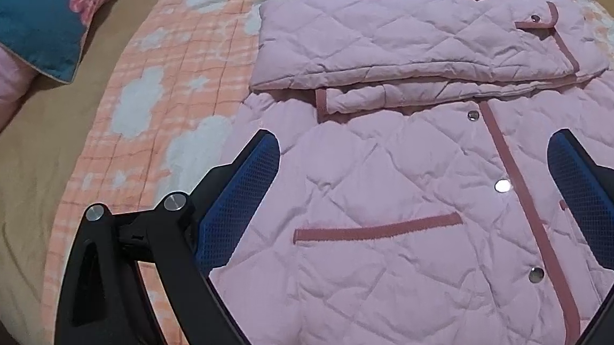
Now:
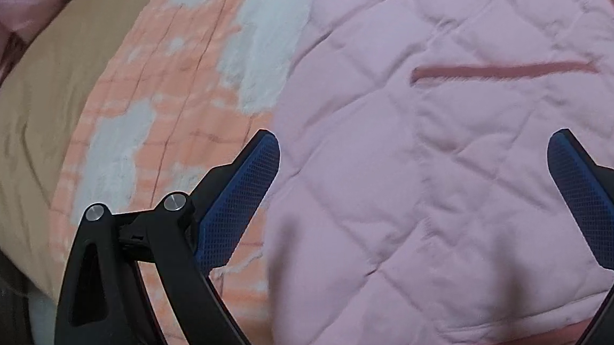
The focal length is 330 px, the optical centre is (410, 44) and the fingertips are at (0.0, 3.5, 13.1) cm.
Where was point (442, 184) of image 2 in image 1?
[315, 320]
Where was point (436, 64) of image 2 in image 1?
[312, 226]
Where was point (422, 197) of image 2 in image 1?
[302, 328]
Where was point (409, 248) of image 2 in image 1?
out of view
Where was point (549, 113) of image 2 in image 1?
[401, 270]
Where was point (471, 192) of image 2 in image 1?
[335, 328]
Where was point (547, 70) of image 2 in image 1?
[407, 229]
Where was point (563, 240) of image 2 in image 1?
out of view
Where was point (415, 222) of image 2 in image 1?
[298, 344]
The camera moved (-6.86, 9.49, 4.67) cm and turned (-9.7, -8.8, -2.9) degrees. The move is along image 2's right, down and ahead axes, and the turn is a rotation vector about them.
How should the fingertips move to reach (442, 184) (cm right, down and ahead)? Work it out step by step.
In image 1: (315, 320)
Lens distortion: too large to triangulate
Estimated depth ≈ 16.7 cm
Right of the camera ≈ 1.8 cm
Down from the camera ≈ 7.6 cm
Offset = (right, down, depth) - fingertips = (1.8, 7.6, 16.7) - (0.0, 3.5, 13.1) = (1.8, 4.1, 3.6) cm
Between the fingers? no
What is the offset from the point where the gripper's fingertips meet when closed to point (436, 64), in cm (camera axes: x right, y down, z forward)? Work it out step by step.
In image 1: (312, 226)
Lens distortion: too large to triangulate
Estimated depth ≈ 22.6 cm
Right of the camera = (x - centre x) * depth / focal length = (436 - 410) * 22.6 / 330 = 1.8 cm
Down from the camera = (y - centre y) * depth / focal length = (64 - 44) * 22.6 / 330 = 1.4 cm
Offset = (right, down, depth) - fingertips = (1.8, 1.4, 22.6) - (0.0, 3.5, 13.1) = (1.8, -2.1, 9.5) cm
Between the fingers? no
